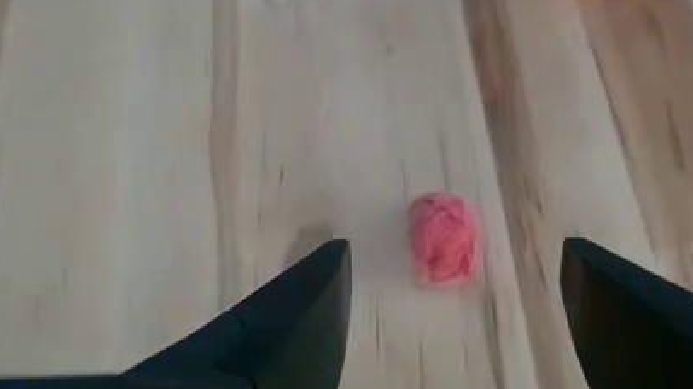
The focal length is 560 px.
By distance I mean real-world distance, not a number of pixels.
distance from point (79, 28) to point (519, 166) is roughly 17.6 centimetres
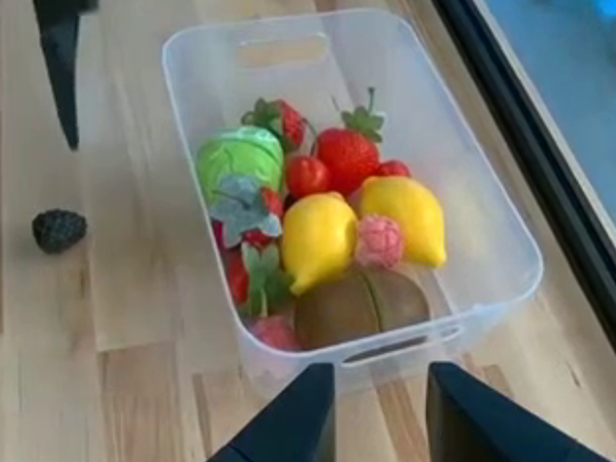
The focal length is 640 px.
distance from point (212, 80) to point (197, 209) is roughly 7.8 centimetres
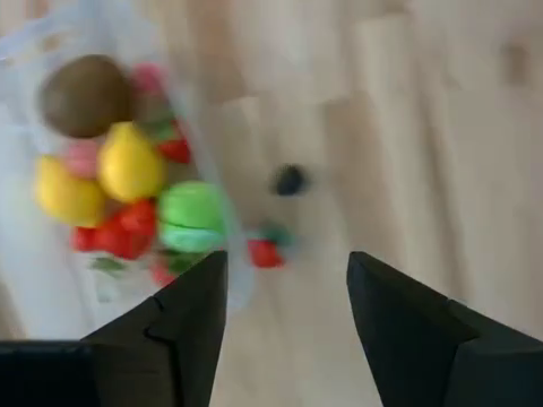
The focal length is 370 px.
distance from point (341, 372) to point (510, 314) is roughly 14.4 centimetres
